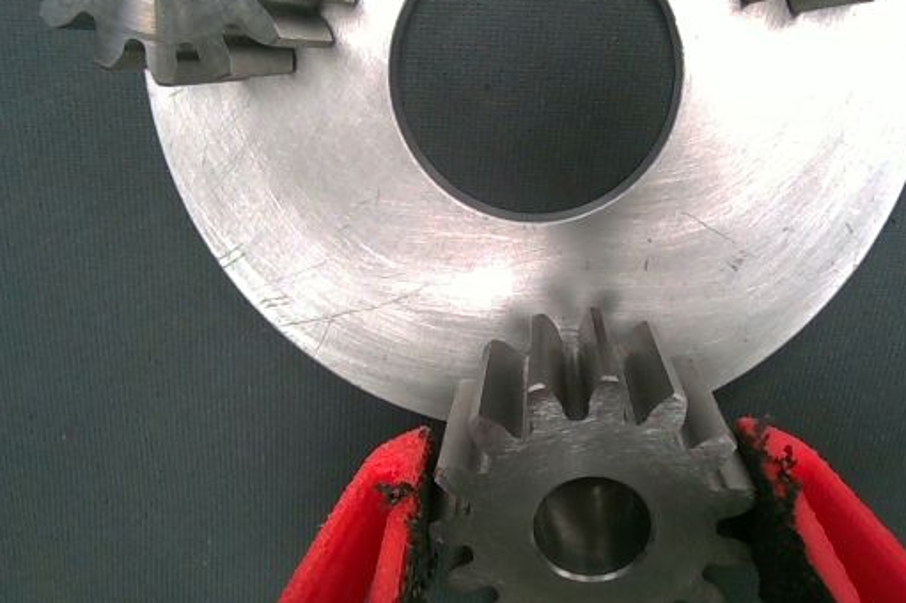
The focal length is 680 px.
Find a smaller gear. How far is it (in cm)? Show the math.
Location: (593, 474)
Endpoints: (438, 469), (753, 496)
Span in pixels = sqrt((753 - 438)^2 + (496 - 469)^2) = 316 px
Actual span: about 3.8 cm
Distance from the camera = focal length * actual span / span in pixels = 680 * 3.8 / 316 = 8.2 cm
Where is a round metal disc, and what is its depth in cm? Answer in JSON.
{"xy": [390, 279], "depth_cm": 12.8}
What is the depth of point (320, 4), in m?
0.113
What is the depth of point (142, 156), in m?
0.129
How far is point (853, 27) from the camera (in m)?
0.113
